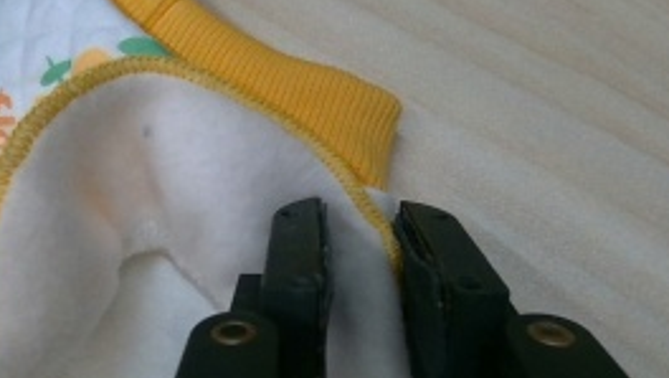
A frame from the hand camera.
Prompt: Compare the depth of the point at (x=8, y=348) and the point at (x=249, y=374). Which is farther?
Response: the point at (x=8, y=348)

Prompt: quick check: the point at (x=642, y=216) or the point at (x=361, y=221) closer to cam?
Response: the point at (x=361, y=221)

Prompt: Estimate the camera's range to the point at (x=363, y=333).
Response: 3.3 inches

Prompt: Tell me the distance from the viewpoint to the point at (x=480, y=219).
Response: 4.6 inches

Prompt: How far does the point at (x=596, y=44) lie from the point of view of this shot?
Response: 5.1 inches

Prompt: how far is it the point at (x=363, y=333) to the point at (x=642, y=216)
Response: 2.7 inches

